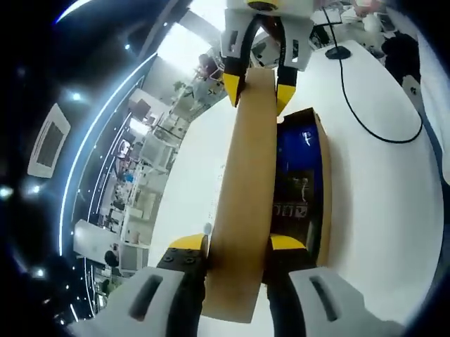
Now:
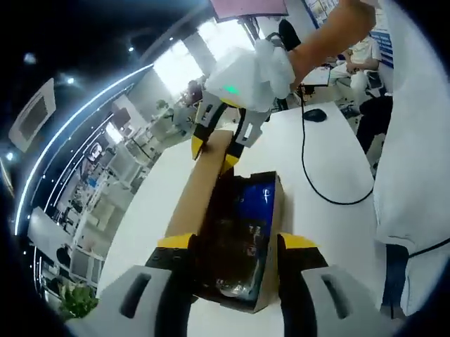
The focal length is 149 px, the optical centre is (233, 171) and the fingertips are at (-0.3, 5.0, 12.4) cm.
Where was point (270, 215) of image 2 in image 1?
[318, 161]
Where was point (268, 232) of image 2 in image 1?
[319, 183]
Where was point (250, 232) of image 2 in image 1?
[297, 187]
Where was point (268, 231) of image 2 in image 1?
[319, 182]
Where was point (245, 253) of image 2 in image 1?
[293, 215]
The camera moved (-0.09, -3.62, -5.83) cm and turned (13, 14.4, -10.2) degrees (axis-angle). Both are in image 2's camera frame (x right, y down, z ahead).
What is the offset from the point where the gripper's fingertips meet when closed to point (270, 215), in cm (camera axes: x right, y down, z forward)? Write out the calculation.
Same point in image 1: (318, 161)
Lens distortion: too large to triangulate
Estimated depth ≈ 28.9 cm
Right of the camera ≈ 7.5 cm
Down from the camera ≈ 9.0 cm
Offset = (right, down, depth) − fingertips = (7.5, 9.0, 28.9) − (-0.3, 5.0, 12.4) = (7.8, 4.0, 16.5) cm
Would the fingertips close on that exact spot? no
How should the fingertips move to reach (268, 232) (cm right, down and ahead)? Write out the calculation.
Same point in image 1: (319, 183)
Lens distortion: too large to triangulate
Estimated depth ≈ 26.5 cm
Right of the camera ≈ 6.7 cm
Down from the camera ≈ 11.9 cm
Offset = (right, down, depth) − fingertips = (6.7, 11.9, 26.5) − (-0.3, 5.0, 12.4) = (7.0, 6.9, 14.1) cm
Would the fingertips close on that exact spot? no
